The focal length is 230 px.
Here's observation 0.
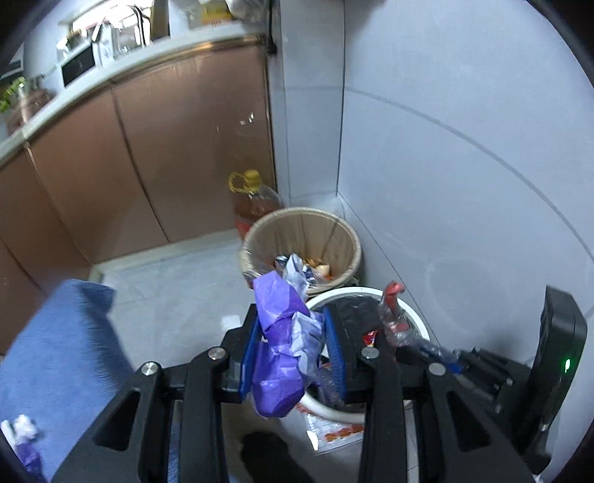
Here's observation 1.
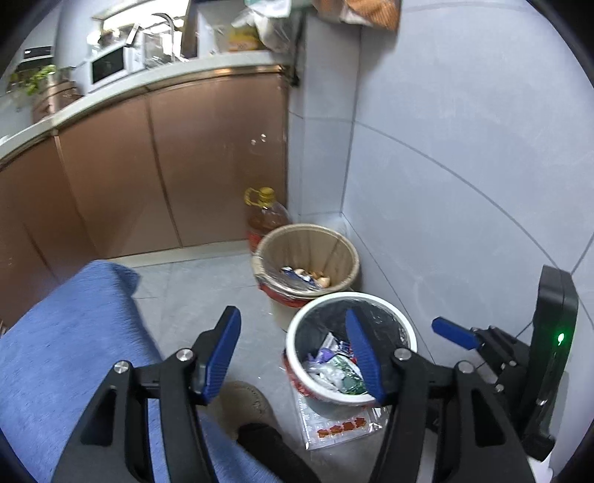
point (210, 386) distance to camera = 0.06 meters
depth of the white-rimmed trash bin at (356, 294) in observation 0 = 0.41 meters
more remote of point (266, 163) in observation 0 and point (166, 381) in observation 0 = point (266, 163) in observation 0
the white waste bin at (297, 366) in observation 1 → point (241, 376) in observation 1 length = 0.35 meters
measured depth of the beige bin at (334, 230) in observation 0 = 0.60 meters
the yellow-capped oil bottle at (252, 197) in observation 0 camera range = 0.66 meters
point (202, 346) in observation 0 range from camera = 0.62 meters
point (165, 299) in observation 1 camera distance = 0.79 meters
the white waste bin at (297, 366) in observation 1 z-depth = 0.34 meters
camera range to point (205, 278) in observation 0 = 0.81 meters
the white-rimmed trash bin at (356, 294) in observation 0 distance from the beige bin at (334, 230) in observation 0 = 0.23 meters
